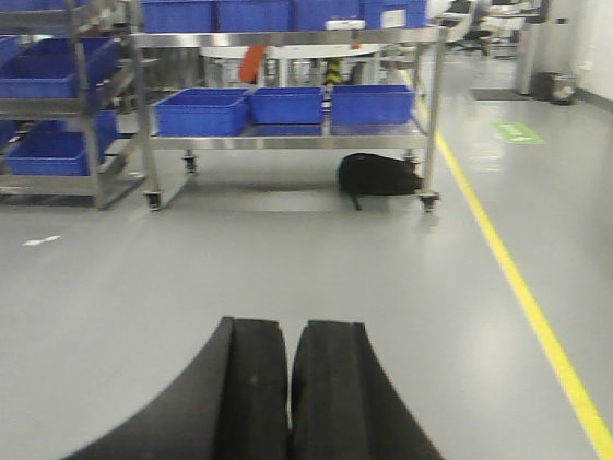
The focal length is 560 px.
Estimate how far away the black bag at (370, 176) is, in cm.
304.4
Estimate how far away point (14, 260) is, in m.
2.372
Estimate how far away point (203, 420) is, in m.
0.081
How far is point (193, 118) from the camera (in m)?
2.771
